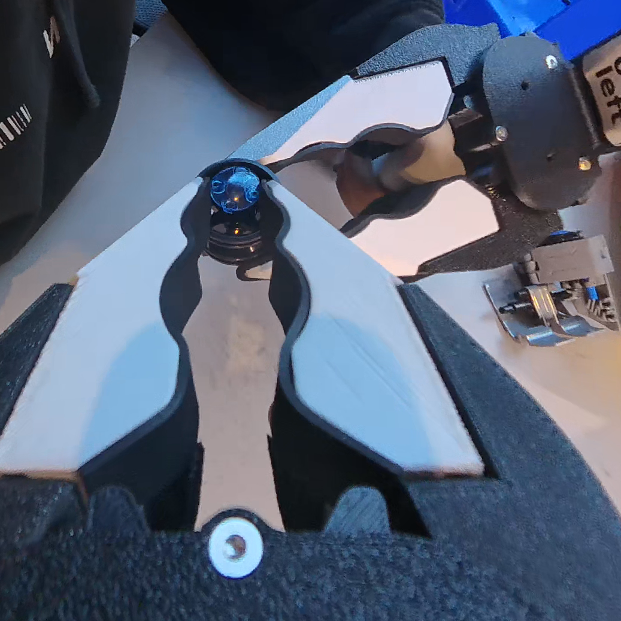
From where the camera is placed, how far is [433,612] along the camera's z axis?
5.4cm

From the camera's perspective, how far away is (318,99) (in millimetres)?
165

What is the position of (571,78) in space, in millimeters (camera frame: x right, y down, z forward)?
(105, -98, 205)

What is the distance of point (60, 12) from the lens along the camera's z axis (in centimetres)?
17.9

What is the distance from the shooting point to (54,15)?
181 millimetres

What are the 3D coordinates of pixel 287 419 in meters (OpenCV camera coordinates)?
(-0.005, 0.016, 0.077)

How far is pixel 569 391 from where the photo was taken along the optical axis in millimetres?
353

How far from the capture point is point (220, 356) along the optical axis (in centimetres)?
27.2

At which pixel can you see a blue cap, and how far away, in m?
(232, 189), 0.143 m

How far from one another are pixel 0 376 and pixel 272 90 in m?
0.30

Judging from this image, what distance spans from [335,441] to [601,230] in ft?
1.35

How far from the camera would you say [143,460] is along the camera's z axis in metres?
0.07

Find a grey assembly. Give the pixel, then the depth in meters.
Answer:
(556, 288), 0.358 meters

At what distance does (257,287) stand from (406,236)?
5.19 inches

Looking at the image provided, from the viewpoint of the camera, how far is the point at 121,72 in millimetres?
255
